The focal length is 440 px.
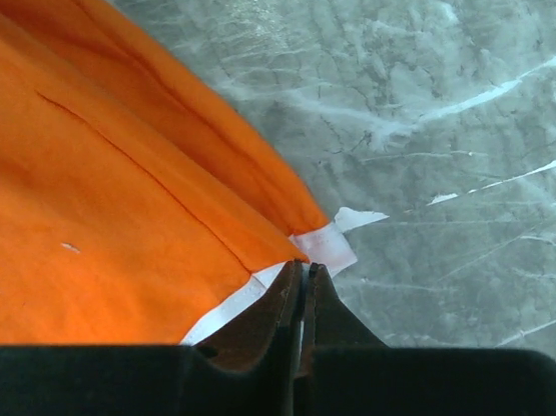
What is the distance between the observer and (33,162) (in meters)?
0.166

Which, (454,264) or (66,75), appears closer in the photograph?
(66,75)

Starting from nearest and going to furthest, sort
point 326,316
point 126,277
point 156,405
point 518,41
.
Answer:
point 156,405 → point 326,316 → point 518,41 → point 126,277

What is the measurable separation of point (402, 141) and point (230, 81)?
0.224 ft

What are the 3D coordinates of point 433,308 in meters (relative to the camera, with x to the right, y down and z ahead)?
(0.069, 0.044, 0.185)

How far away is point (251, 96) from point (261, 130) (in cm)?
1.3

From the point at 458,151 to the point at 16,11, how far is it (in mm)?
164

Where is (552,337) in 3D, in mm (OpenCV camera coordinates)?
(126, 60, 186)

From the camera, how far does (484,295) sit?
0.182 metres

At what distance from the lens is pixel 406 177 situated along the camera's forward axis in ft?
0.554

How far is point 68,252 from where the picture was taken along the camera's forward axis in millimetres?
175

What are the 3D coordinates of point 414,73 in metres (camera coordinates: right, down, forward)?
(0.051, -0.050, 0.157)

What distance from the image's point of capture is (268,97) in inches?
6.43

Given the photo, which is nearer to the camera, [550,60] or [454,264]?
[550,60]

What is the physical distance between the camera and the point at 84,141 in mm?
164

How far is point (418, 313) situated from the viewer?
186mm

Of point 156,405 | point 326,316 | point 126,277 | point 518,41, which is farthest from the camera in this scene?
point 126,277

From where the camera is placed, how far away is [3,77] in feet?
0.522

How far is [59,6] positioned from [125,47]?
0.079ft

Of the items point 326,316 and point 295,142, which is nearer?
point 326,316

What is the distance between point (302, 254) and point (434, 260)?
0.057 m

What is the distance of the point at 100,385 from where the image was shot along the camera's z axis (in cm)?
3.3

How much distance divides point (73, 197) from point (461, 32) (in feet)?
0.507
